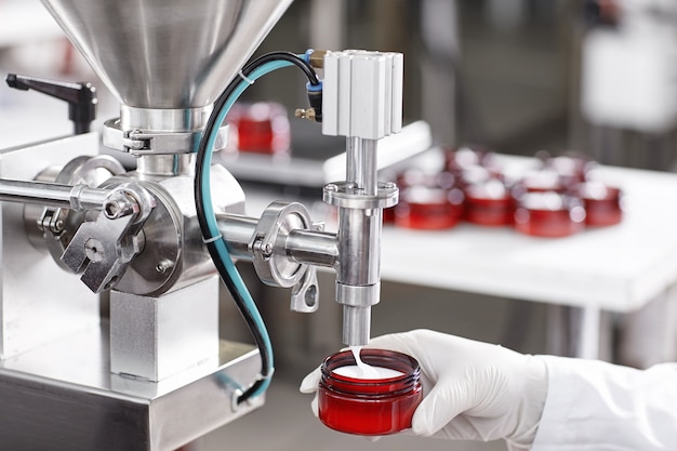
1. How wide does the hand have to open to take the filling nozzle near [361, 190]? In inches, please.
About 1.9 in, judging by the image.
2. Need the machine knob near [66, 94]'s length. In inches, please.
I make the machine knob near [66, 94] about 3.0 in.
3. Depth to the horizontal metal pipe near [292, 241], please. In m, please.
1.090 m, roughly.
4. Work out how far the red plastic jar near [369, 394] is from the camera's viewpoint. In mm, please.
I'd say 1065 mm.
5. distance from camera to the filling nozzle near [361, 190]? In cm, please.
Roughly 105.0 cm.
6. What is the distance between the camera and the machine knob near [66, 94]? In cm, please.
Depth: 124.0 cm.
